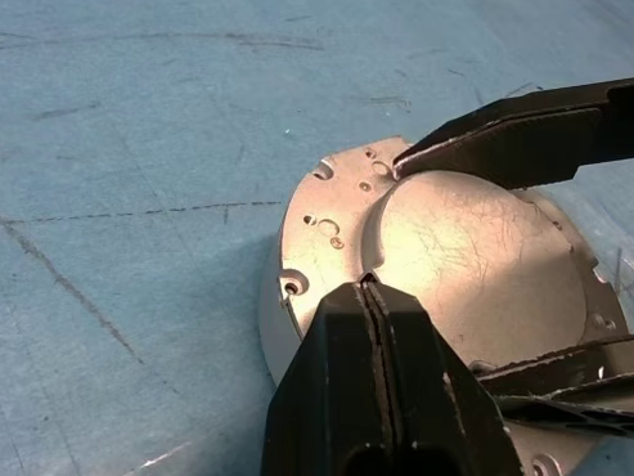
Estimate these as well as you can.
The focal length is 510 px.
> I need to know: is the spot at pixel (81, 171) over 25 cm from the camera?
no
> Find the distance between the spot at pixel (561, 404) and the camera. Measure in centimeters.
~8.9 cm
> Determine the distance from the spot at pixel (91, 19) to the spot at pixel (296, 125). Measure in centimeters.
~8.5 cm
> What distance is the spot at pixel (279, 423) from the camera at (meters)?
~0.068 m
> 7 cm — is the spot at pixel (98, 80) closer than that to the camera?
no
